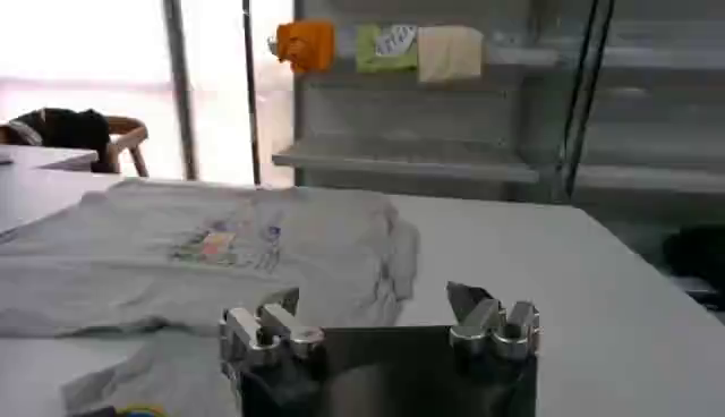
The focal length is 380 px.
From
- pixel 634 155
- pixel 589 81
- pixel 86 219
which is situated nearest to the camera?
pixel 86 219

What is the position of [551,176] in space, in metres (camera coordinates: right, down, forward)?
(0.571, -0.122, 1.157)

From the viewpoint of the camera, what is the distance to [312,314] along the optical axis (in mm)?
382

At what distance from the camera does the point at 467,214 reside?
2.183 ft

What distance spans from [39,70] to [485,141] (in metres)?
2.35

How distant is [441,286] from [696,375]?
238 mm

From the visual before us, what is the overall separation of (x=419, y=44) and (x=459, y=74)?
0.15 metres

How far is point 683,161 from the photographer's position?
146.9cm

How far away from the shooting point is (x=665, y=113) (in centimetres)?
142.8

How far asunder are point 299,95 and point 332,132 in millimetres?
203

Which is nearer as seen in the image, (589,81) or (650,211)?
(589,81)

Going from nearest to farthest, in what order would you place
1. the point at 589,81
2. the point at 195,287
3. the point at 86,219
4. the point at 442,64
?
1. the point at 195,287
2. the point at 86,219
3. the point at 589,81
4. the point at 442,64

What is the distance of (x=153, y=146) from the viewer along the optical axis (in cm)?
206.2

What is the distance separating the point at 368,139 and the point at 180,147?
3.623 feet

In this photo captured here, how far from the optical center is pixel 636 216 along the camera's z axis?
1.52 metres

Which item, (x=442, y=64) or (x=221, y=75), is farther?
(x=221, y=75)

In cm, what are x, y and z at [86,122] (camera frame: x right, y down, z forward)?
(-134.4, -44.4, 177.9)

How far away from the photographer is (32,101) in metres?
2.07

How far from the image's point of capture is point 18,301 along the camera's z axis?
1.257 feet

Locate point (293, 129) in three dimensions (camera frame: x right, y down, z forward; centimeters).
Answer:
(-31.7, -37.3, 163.0)

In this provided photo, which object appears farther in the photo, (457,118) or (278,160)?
(457,118)

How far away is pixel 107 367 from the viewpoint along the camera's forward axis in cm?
30.0

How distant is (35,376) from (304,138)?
134.7 cm
